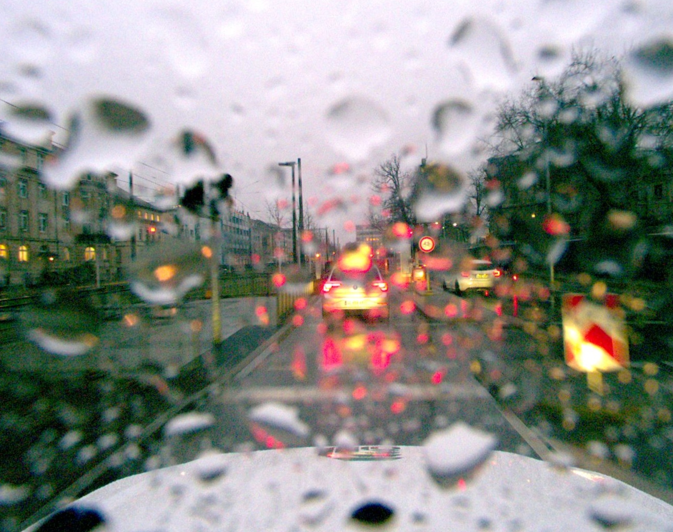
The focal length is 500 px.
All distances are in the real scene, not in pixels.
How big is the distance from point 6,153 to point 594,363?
65.0m

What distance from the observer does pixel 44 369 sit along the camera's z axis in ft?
22.4

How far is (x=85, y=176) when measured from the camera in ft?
229

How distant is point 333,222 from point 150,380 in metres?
6.36

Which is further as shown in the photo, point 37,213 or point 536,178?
point 37,213

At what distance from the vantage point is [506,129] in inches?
210

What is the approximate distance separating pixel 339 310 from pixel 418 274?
8063mm

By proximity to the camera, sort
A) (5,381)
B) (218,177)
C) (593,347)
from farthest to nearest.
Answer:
1. (218,177)
2. (5,381)
3. (593,347)

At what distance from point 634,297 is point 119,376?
6.21 metres

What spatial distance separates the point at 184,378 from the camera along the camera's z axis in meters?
6.57

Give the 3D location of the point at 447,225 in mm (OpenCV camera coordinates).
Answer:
(4268, -1547, 18821)

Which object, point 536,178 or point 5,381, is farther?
point 5,381

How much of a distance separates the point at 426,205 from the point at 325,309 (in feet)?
28.4

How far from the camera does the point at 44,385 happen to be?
6497 mm

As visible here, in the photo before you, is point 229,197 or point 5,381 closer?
point 5,381

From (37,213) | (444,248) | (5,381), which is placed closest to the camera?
(5,381)

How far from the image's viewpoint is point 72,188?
6841cm

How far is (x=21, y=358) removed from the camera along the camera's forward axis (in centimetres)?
679

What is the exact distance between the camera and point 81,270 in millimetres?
63677

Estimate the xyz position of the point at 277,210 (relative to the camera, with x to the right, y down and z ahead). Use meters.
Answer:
(-2.82, -2.69, 24.61)

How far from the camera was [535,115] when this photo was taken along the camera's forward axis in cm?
527

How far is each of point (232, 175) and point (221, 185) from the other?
0.28 metres

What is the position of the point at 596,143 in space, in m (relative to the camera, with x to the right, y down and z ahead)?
(17.66, -8.22, 33.06)
